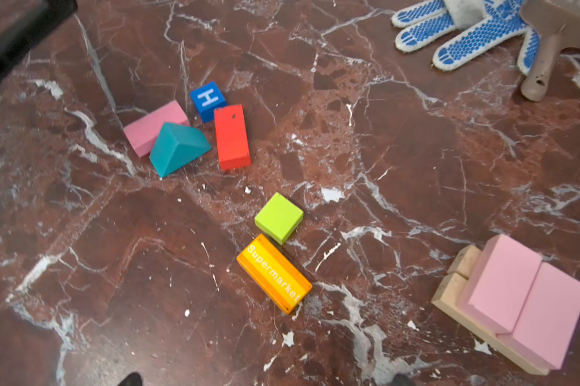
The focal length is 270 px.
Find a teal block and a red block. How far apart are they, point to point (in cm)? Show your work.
Teal block: at (182, 144), depth ~ 25.1 cm
Red block: at (228, 116), depth ~ 27.3 cm
Offset across the image ~ 5.1 cm
Depth offset = 27.3 - 25.1 = 2.2 cm
Straight-line distance = sqrt(offset across the image**2 + depth offset**2) = sqrt(5.1**2 + 2.2**2) = 5.6 cm
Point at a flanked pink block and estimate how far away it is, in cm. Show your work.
Pixel: (491, 299)
Edges: (481, 324), (520, 243)
Apparent span = sqrt((520 - 481)**2 + (324 - 243)**2) = 90 px
Actual span ~ 6.4 cm
Distance = focal length * actual span / apparent span = 270 * 6.4 / 90 = 19.2 cm
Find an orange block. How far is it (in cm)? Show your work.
Pixel: (263, 262)
Edges: (247, 246), (299, 300)
Apparent span = sqrt((299 - 247)**2 + (300 - 246)**2) = 75 px
Actual span ~ 5.8 cm
Distance = focal length * actual span / apparent span = 270 * 5.8 / 75 = 20.9 cm
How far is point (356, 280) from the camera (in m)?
0.224
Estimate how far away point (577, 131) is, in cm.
26.2
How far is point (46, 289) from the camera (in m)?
0.236
